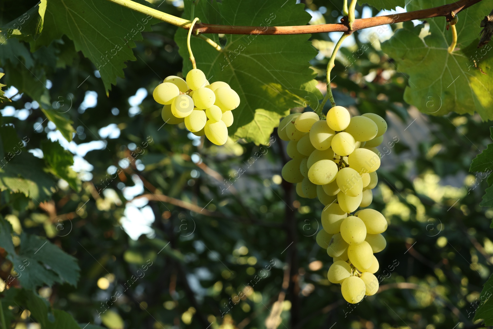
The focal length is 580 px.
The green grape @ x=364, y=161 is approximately 0.6 inches in width.
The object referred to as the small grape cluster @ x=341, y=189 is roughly 5.1 inches long.
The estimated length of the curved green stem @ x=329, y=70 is 2.3 inches.
